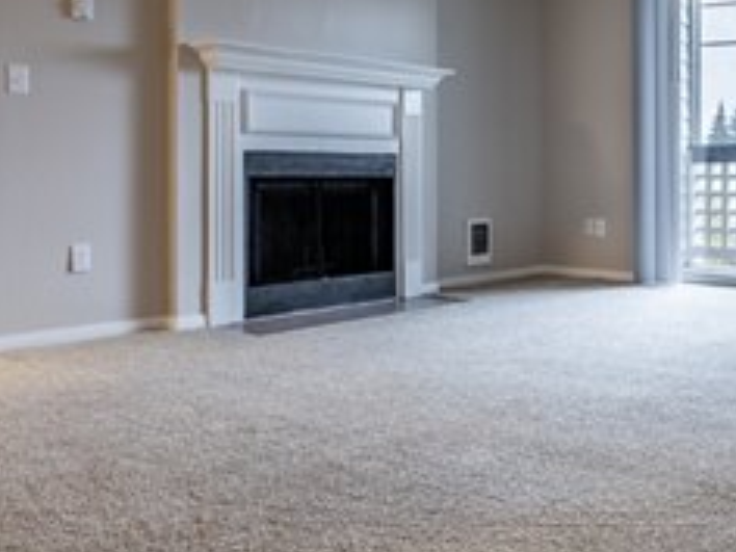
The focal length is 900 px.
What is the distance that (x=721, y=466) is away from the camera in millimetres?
1991

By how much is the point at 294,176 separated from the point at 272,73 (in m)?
0.53

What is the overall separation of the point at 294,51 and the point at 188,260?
1.13 m

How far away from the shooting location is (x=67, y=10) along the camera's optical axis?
4.18 meters

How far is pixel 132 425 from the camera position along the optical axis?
2.71 metres

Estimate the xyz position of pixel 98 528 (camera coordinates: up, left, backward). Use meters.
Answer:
(-0.47, 0.48, -1.93)

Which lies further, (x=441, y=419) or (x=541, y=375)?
(x=541, y=375)

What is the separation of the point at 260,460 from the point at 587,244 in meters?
4.21

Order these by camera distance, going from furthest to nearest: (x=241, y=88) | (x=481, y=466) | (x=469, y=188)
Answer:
1. (x=469, y=188)
2. (x=241, y=88)
3. (x=481, y=466)

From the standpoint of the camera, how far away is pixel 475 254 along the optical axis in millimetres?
6005

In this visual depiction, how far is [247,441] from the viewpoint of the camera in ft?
8.14

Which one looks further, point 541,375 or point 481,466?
point 541,375

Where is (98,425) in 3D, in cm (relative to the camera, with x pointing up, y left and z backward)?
(-39, 69, -273)

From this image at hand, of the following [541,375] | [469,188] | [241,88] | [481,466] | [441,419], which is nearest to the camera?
[481,466]

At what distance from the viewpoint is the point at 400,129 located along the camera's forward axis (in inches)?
204

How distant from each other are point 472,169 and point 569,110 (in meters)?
0.85

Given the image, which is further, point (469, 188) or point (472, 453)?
point (469, 188)

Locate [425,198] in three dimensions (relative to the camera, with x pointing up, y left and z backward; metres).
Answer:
(0.48, -0.37, -5.51)

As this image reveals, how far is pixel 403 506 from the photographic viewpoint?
6.25 feet

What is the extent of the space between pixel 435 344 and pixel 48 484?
181 centimetres

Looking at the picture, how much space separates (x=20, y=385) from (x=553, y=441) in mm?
1889

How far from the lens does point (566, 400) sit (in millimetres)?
2702

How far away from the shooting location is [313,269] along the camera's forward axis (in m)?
4.92
